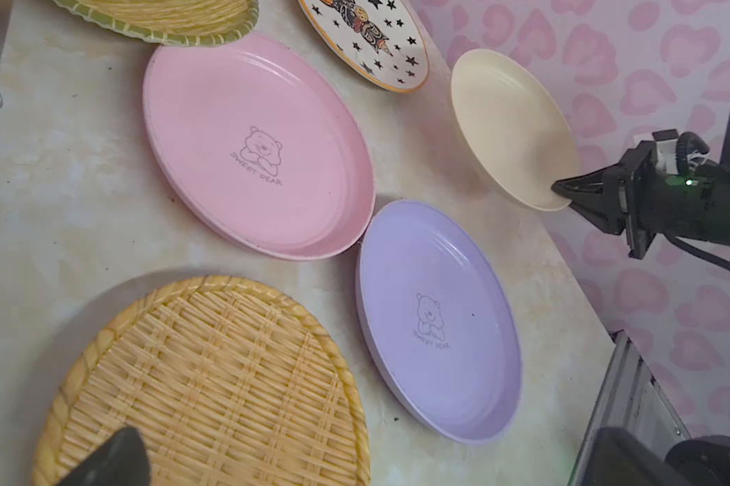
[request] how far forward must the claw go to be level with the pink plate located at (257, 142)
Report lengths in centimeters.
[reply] 29.1 centimeters
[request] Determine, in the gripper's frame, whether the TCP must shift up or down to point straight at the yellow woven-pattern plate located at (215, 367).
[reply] Down
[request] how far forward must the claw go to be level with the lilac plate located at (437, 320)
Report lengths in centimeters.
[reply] 26.7 centimeters
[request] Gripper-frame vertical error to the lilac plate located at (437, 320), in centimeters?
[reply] Down 20.6 centimeters
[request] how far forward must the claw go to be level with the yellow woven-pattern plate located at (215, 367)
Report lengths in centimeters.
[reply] 13.0 centimeters
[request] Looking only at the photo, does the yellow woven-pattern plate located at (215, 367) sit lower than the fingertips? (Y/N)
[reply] N
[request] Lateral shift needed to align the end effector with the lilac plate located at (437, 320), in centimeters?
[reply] Right 6.2 centimeters
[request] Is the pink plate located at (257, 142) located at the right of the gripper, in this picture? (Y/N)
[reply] N
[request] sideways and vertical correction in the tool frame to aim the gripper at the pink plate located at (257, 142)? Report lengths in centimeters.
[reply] Left 9.1 centimeters, down 5.1 centimeters
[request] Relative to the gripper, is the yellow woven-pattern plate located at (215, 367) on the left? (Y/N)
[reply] Y
